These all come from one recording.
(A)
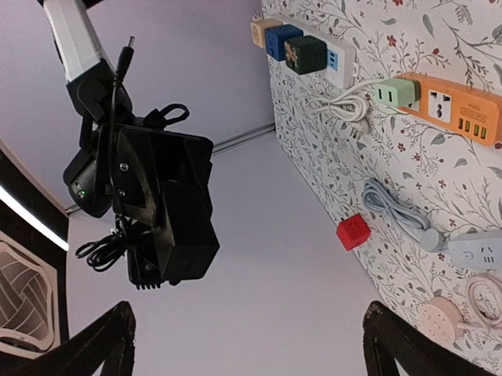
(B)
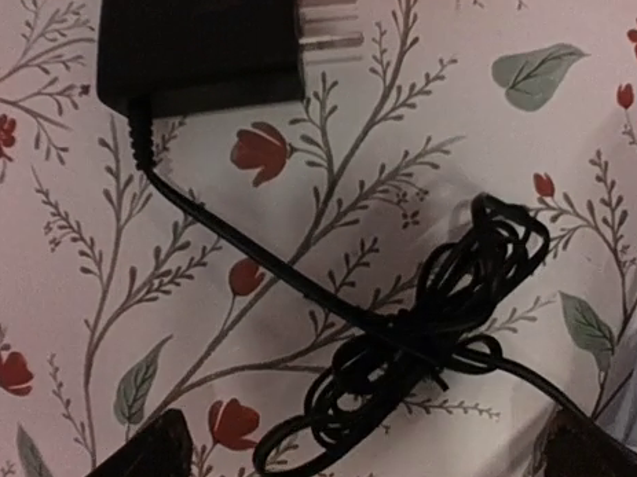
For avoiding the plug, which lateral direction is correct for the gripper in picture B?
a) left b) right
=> b)
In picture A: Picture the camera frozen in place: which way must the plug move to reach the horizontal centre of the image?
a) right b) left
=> b)
